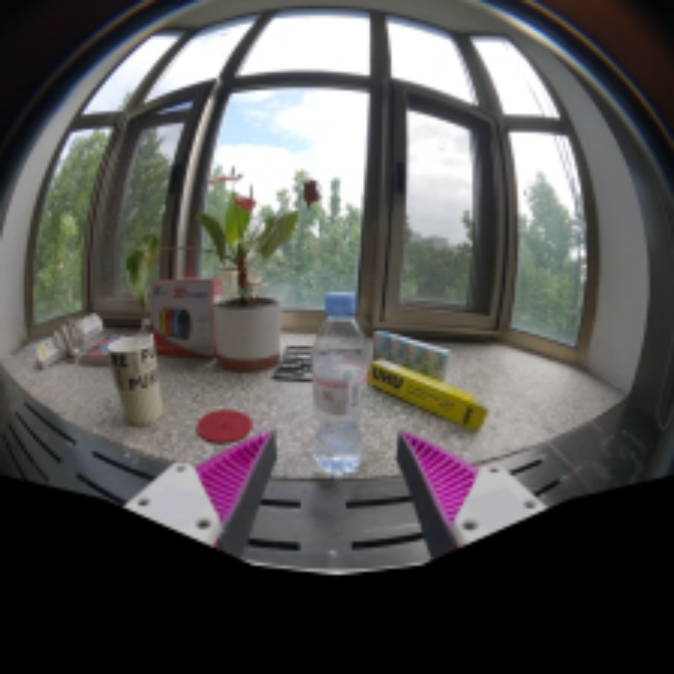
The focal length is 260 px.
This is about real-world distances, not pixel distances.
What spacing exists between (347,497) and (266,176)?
1.011 metres

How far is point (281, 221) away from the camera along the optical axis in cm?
60.3

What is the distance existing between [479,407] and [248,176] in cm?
102.7

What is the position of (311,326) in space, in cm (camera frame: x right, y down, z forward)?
(-9.8, -3.6, 98.9)

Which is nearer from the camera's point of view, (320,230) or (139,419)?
(139,419)

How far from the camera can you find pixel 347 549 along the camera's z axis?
189mm

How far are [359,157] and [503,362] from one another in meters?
0.918

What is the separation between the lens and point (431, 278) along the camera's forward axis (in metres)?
0.983

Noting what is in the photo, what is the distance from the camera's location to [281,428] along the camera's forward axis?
1.266 ft

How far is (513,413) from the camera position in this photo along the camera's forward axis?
0.436m

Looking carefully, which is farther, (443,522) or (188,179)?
(188,179)

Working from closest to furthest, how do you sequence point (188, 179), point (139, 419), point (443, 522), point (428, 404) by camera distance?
point (443, 522), point (139, 419), point (428, 404), point (188, 179)

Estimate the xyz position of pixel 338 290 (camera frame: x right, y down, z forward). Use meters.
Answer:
(0.004, -0.173, 0.989)

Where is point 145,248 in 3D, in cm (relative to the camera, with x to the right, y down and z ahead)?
(-52.7, -24.2, 54.8)

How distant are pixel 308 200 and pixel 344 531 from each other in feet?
2.068

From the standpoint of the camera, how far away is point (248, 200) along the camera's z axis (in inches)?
20.85

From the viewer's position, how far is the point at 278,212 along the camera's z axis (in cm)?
87.9

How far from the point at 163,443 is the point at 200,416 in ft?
0.308

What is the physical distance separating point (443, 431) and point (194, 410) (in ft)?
1.408

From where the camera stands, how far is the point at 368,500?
0.258m

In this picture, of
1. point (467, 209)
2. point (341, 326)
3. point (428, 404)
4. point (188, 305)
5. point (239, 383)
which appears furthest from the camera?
point (467, 209)

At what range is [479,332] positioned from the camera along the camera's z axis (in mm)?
959

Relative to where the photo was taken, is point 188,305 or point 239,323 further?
point 188,305
